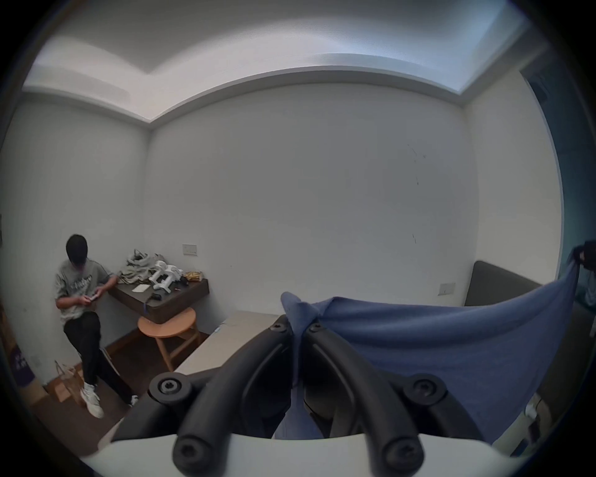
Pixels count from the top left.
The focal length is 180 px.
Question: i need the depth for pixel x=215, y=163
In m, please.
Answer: That's 1.217 m.

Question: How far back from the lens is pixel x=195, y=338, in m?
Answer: Maybe 1.020 m.

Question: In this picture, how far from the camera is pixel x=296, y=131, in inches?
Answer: The camera is 43.3 in from pixel x=296, y=131.

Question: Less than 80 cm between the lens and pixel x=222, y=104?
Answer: no

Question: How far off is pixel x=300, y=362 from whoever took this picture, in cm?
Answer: I'd estimate 9.0 cm.

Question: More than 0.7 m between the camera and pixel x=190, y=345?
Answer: yes

